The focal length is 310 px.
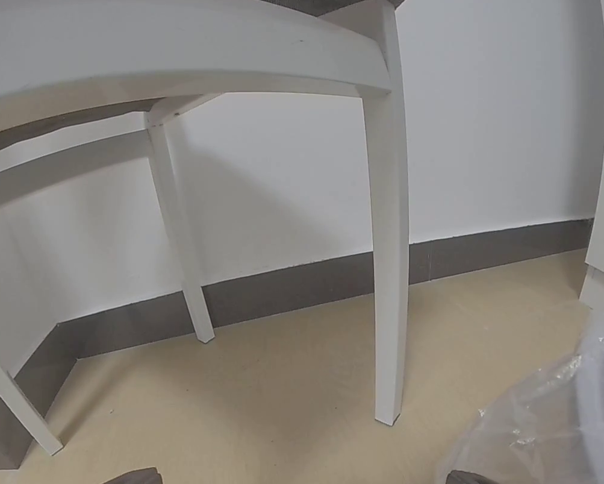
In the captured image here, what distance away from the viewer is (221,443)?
331mm

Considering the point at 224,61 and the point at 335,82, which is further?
the point at 335,82

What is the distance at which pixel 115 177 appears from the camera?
19.48 inches

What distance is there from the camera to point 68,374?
502 mm

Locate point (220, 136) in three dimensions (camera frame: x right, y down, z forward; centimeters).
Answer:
(-13.4, -17.9, 51.7)

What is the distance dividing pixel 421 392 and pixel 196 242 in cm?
44.8

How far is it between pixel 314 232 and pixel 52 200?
19.06 inches

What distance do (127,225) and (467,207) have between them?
0.673 metres

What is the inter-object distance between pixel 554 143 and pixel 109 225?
0.972 meters

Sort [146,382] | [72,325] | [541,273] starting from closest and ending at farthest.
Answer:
[146,382] → [72,325] → [541,273]

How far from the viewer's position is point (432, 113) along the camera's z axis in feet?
1.866

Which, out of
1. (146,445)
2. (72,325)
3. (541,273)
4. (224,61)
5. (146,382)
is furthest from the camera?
(541,273)

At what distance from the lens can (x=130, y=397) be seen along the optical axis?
427 millimetres

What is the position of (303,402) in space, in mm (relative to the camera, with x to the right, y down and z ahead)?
(2, 216, 384)

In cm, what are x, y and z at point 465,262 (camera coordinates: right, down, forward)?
(37.6, 3.4, 67.3)

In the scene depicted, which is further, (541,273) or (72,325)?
(541,273)

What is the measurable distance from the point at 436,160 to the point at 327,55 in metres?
0.506

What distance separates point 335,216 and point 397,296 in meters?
0.337

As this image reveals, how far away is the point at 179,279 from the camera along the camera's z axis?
0.559 m

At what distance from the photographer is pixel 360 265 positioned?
625mm

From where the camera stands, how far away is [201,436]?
344 mm

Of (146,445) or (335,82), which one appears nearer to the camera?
(335,82)

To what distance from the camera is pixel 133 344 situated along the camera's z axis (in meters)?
0.566
